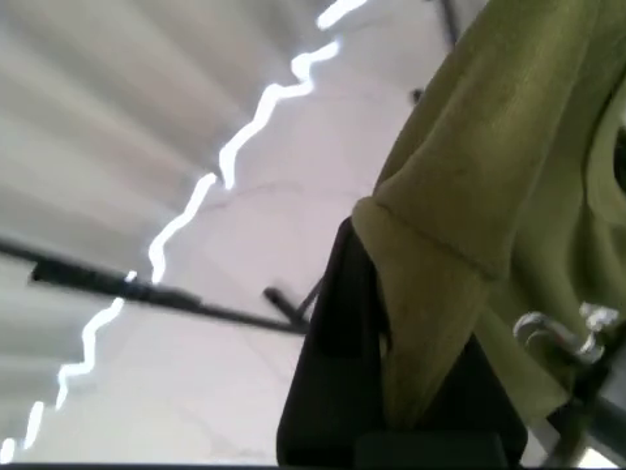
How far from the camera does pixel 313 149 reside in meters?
1.361

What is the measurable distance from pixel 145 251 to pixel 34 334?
41.2 centimetres

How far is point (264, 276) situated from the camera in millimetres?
1290

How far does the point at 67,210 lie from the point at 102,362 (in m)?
0.549

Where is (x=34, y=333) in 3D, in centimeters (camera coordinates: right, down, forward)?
(-87.3, 31.0, 137.0)

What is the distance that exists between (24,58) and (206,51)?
1.517 ft

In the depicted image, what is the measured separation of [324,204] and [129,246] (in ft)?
2.200

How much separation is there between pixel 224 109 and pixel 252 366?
83.0 centimetres

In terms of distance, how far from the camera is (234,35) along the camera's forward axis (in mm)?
1277

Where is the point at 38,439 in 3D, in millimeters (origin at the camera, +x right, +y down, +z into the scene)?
(-934, 697, 1482)

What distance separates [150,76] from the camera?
1.211 metres

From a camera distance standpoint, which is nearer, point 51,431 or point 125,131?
point 125,131

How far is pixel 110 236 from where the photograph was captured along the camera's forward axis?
4.505ft

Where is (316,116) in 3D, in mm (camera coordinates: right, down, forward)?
(13, -389, 1402)

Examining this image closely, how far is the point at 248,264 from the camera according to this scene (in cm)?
133.2

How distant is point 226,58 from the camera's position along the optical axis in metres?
1.325

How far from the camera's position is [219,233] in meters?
1.425

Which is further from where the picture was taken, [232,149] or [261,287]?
[232,149]

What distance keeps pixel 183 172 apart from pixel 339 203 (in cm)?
55.9

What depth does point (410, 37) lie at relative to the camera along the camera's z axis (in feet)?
4.380

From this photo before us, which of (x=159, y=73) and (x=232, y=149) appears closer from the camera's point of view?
(x=159, y=73)
